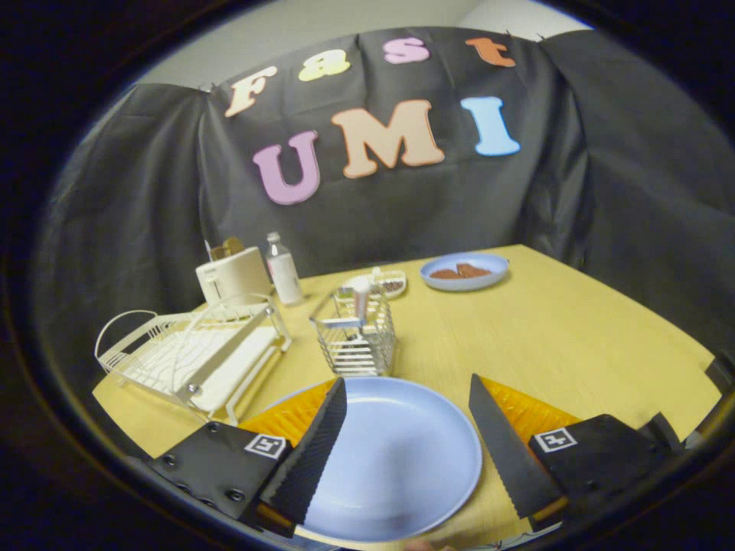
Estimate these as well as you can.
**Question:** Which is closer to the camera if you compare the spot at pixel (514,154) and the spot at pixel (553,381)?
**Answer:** the spot at pixel (553,381)

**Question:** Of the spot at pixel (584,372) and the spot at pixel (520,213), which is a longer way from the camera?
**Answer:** the spot at pixel (520,213)

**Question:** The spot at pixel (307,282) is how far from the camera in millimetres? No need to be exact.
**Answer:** 771 millimeters

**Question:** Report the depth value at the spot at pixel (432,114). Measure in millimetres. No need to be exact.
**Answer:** 718 millimeters

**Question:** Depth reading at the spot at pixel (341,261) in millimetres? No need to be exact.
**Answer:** 992 millimeters

